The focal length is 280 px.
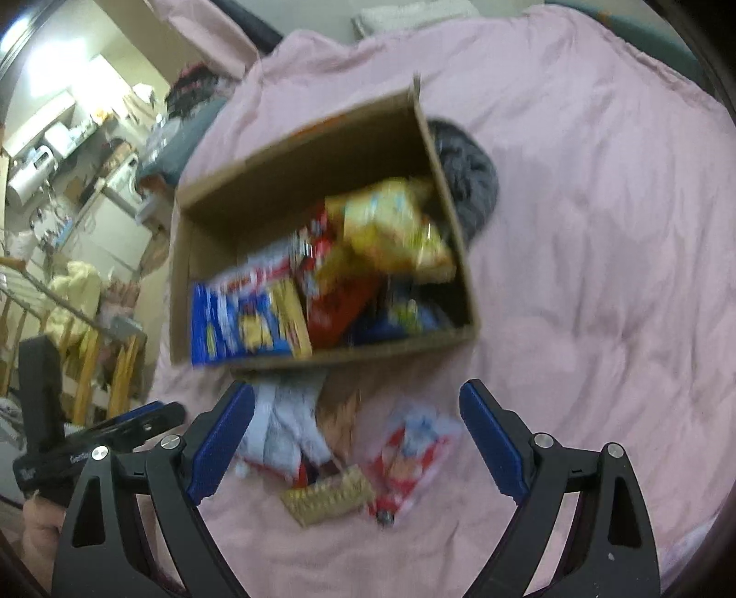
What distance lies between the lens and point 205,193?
0.253m

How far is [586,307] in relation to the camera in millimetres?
181

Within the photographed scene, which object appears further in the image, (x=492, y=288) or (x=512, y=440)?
(x=492, y=288)

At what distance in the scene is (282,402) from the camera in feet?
0.712

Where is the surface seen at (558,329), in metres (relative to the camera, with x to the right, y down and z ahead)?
(0.164, 0.019, 0.187)

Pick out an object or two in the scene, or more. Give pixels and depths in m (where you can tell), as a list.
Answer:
- pink bed (598, 230)
- snack-filled cardboard box (230, 230): 0.336 m

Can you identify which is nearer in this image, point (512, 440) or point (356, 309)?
point (512, 440)

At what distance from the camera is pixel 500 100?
330 mm

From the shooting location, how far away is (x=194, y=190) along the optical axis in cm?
29.2

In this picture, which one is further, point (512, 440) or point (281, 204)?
point (281, 204)

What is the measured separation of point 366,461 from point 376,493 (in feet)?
0.094

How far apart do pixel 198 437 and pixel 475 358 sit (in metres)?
0.201

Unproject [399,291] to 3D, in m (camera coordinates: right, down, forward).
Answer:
(0.030, -0.010, 0.201)

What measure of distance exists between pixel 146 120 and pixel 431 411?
10.760ft

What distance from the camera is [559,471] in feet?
0.171

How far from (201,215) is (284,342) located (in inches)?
7.56

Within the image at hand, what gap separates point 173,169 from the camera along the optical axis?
0.456 m

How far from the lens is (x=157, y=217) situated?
806 millimetres
